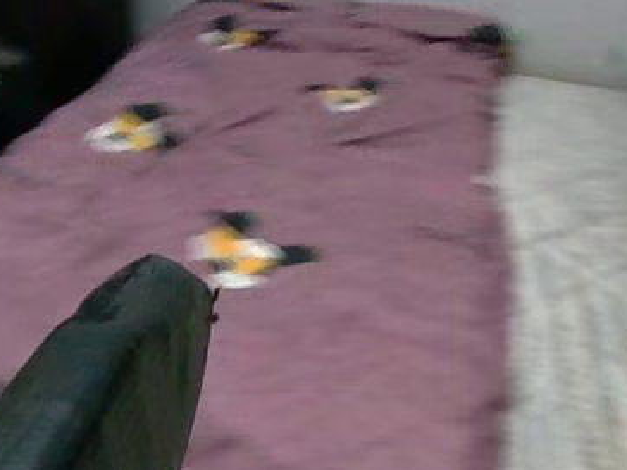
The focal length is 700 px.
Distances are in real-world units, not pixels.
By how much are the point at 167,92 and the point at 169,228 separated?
360mm

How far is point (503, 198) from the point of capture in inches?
35.75

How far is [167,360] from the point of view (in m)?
0.09

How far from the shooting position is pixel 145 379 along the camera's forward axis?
0.08m

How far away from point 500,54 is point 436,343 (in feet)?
2.64

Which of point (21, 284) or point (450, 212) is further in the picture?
point (450, 212)

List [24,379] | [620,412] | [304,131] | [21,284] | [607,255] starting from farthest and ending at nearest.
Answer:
[304,131] > [607,255] > [21,284] > [620,412] > [24,379]

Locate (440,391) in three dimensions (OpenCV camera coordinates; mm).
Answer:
(102, 127, 558)

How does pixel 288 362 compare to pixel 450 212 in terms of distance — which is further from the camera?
pixel 450 212

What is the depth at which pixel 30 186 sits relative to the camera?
0.85m

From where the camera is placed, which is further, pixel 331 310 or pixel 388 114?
pixel 388 114

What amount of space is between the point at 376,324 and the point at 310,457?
0.554ft

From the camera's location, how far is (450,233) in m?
0.78

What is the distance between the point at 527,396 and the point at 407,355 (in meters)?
0.11

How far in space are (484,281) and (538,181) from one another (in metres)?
0.31

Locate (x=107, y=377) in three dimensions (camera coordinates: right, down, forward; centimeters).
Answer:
(-2.0, 1.4, 7.0)

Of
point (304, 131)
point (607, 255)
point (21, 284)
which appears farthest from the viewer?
point (304, 131)

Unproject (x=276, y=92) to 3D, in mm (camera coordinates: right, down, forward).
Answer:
(-55, -216, 1096)

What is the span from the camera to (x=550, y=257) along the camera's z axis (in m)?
0.79

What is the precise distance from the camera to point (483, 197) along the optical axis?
0.85 meters

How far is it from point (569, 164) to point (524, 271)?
319mm

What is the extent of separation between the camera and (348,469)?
1.616 ft

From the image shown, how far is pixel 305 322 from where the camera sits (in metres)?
0.64
